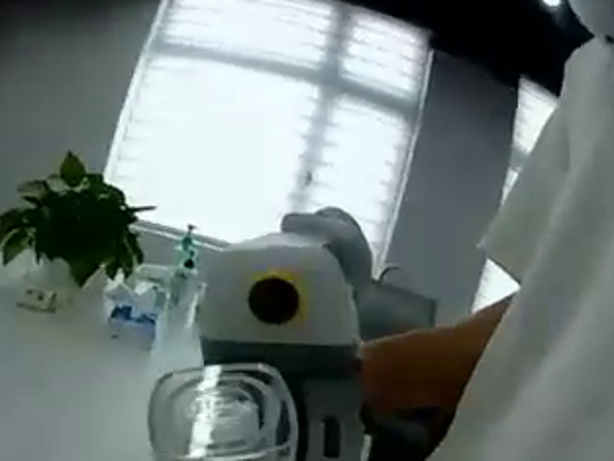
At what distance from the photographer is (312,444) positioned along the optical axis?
0.513ft

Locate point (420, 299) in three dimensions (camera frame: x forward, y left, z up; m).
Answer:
(1.914, -0.548, -0.304)

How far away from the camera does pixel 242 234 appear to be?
8.007ft

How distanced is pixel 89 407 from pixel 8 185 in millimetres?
2448

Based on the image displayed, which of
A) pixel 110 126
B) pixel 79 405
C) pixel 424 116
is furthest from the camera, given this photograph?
pixel 424 116

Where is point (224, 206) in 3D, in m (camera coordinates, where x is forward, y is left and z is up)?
(2.438, 0.482, 0.144)

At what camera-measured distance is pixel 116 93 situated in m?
2.337

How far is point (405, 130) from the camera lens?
2.573 meters

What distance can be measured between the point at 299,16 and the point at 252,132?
0.903 m

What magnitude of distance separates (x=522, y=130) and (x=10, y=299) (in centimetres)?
307.2

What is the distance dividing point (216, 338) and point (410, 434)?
5.129 ft

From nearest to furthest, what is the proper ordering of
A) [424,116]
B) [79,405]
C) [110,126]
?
[79,405]
[110,126]
[424,116]

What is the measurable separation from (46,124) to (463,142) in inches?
106.36

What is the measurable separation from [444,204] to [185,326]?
6.446ft

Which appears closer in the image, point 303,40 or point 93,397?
point 93,397

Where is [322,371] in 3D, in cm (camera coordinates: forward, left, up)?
(20.0, -0.9, -7.0)

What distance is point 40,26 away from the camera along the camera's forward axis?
7.486ft

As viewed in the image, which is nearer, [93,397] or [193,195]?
[93,397]

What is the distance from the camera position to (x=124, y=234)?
96.7cm

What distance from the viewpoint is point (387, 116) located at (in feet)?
8.414

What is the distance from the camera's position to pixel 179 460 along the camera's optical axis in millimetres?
73

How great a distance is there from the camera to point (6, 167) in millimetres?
2224

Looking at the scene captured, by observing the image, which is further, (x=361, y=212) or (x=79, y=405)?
(x=361, y=212)
